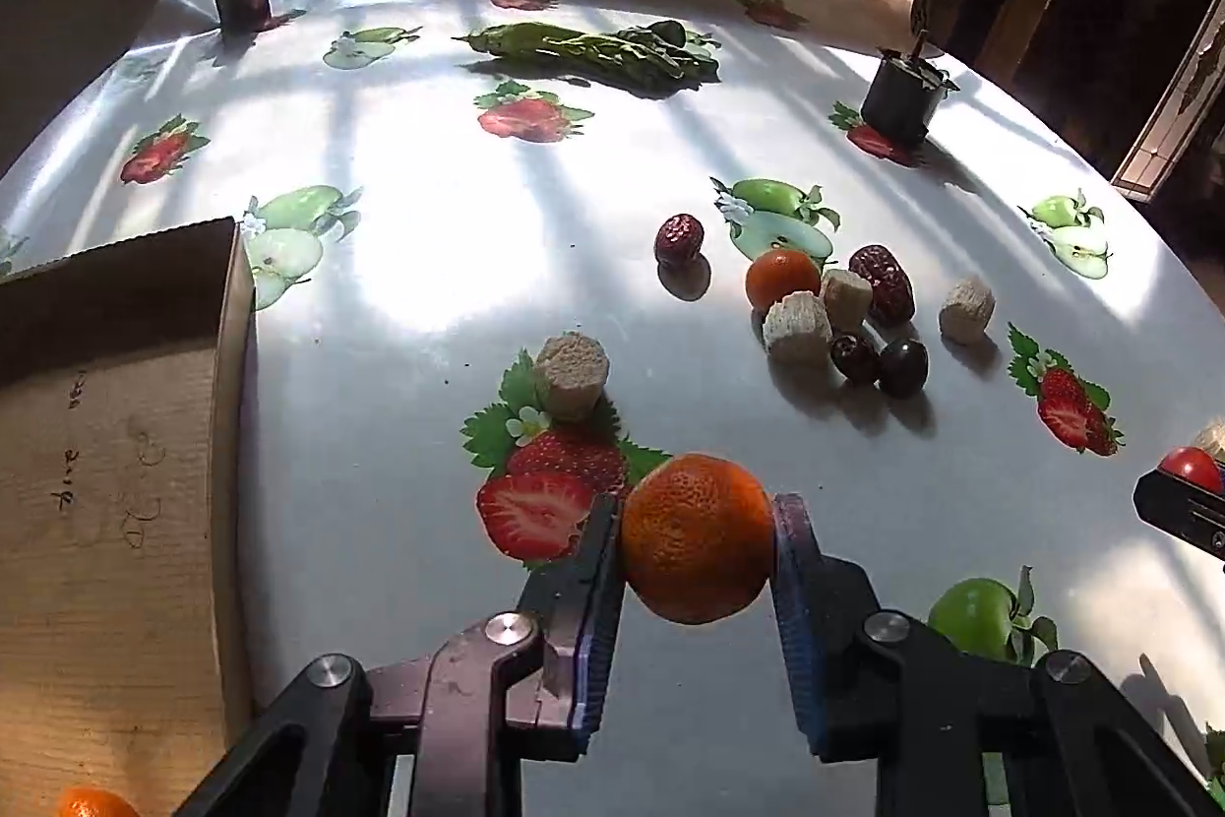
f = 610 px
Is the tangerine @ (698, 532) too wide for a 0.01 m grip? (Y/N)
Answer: Y
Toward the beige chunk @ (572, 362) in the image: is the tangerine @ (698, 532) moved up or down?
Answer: up
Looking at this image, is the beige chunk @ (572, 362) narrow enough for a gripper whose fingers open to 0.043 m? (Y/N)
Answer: Y
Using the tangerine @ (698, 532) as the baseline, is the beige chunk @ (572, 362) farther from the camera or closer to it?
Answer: farther
